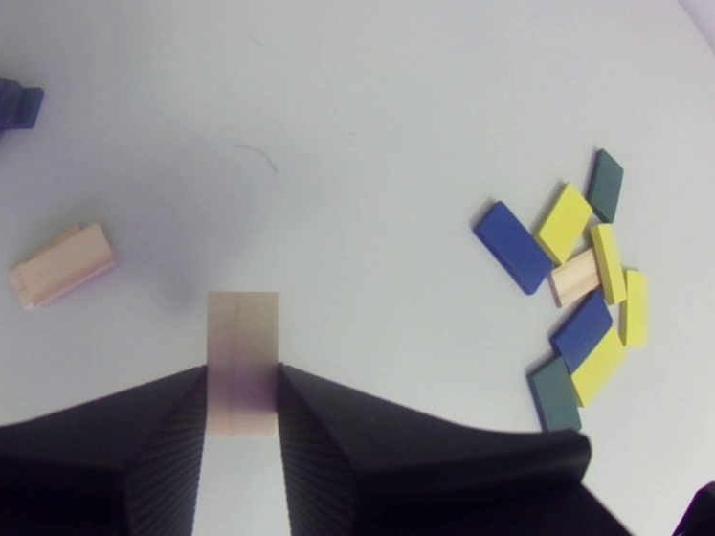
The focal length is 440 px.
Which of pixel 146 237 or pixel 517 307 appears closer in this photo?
pixel 146 237

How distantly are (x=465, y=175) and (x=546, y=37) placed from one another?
139 millimetres

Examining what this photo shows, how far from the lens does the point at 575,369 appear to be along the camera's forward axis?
0.196 metres

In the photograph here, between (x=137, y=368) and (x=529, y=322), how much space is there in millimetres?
175

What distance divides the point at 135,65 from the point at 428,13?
0.538 ft

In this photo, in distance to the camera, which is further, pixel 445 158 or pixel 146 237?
pixel 445 158

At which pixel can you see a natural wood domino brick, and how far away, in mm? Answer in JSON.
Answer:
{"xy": [242, 349], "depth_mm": 128}

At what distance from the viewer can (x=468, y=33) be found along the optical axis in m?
0.226

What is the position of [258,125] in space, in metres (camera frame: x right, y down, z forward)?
(-0.042, -0.063, 0.184)

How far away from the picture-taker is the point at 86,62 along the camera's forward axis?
170mm

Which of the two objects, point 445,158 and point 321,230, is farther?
point 445,158

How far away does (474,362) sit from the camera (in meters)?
0.188

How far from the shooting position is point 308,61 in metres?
0.196

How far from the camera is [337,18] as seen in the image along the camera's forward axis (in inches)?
8.11

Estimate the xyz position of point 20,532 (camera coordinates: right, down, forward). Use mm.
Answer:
(-39, 34, 35)

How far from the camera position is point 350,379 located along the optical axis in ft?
0.570

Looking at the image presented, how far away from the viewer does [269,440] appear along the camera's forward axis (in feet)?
0.527

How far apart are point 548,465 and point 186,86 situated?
7.80 inches
